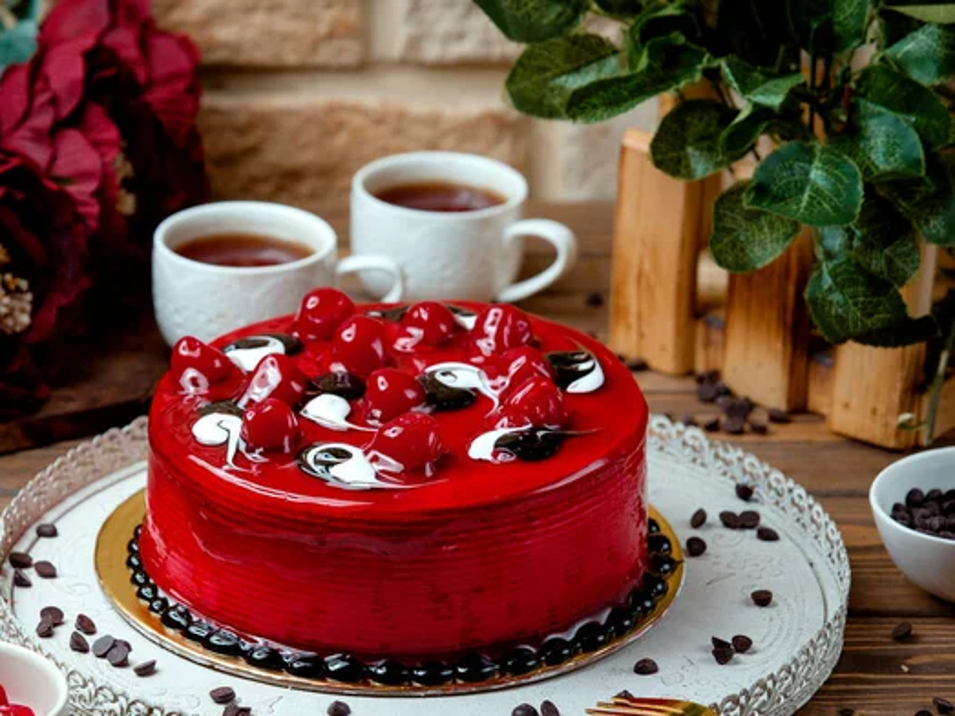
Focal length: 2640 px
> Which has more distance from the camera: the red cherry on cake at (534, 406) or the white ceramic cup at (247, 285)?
white ceramic cup
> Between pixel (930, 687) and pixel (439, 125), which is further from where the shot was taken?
pixel (439, 125)
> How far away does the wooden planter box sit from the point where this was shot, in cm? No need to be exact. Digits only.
126
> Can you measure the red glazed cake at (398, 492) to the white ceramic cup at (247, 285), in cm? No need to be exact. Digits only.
26
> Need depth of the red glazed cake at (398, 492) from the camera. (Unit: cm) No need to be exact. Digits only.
100
